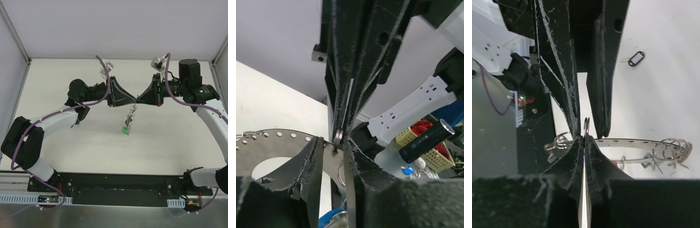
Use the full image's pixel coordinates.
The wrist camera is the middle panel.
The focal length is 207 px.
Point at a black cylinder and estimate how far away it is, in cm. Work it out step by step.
Position in the image: (425, 141)
Edge pixels: (401, 157), (449, 125)
Apparent span = √((449 - 401)² + (157 - 125)²) = 58 px
True span ≈ 20.9 cm
Distance from the camera = focal length · true span / apparent span = 207 · 20.9 / 58 = 74.6 cm
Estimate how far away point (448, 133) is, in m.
0.73
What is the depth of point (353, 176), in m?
0.09
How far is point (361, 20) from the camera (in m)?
0.15
